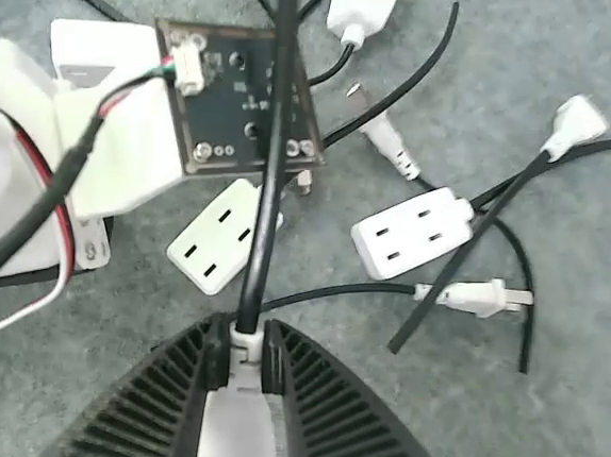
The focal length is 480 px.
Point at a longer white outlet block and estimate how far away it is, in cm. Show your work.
Position in the image: (415, 235)
Opposite edges: (359, 256), (471, 207)
Apparent size = sqrt((471 - 359)^2 + (256 - 207)^2) = 122 px
Actual size: about 5.6 cm
Distance = focal length * actual size / apparent size = 480 * 5.6 / 122 = 22.0 cm
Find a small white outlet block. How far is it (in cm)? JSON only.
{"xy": [223, 237], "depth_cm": 21.1}
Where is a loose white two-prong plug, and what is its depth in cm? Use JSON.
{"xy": [473, 297], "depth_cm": 22.3}
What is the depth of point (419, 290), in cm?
23.3
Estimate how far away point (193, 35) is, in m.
0.129
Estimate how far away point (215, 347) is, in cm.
11.6
